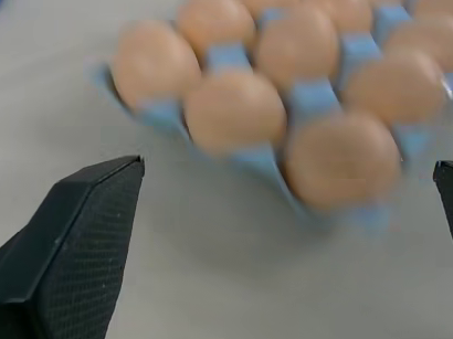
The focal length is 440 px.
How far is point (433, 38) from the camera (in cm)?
21.3
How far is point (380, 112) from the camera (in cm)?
18.8
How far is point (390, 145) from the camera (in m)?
0.165
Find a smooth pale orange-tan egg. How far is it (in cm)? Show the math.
Position in the image: (341, 157)
Edge pixels: (283, 171), (396, 149)
Span in the image = sqrt((396 - 283)^2 + (171 - 149)^2) = 115 px
Actual span ≈ 4.4 cm
Distance = focal length * actual span / span in the image = 440 * 4.4 / 115 = 16.8 cm
